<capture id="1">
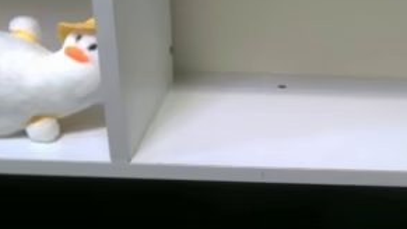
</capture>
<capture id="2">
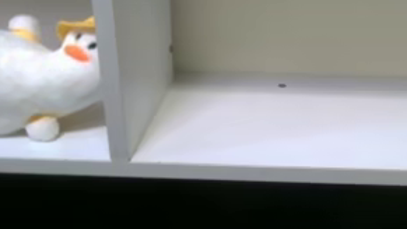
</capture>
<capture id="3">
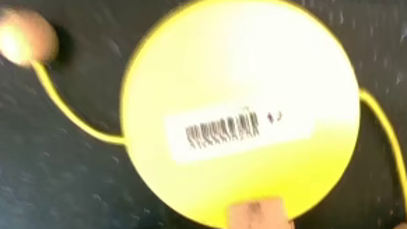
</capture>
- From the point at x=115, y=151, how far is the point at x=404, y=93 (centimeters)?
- 7 centimetres.
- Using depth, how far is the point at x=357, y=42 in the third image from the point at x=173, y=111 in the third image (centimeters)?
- 5 centimetres.
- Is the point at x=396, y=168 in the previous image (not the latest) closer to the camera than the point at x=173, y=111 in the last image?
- No.
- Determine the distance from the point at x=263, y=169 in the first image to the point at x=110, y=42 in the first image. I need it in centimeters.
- 13 centimetres.
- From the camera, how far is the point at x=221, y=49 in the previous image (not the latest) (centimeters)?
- 49 centimetres.
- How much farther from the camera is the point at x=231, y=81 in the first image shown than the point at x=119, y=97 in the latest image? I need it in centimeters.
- 36 centimetres.
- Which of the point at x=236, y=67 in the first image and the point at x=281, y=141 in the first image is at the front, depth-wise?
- The point at x=281, y=141 in the first image.
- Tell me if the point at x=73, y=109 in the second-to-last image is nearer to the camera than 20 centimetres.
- No.
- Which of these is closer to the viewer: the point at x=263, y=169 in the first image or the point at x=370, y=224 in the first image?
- The point at x=263, y=169 in the first image.
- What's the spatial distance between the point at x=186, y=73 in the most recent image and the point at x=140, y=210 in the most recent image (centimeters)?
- 4 centimetres.
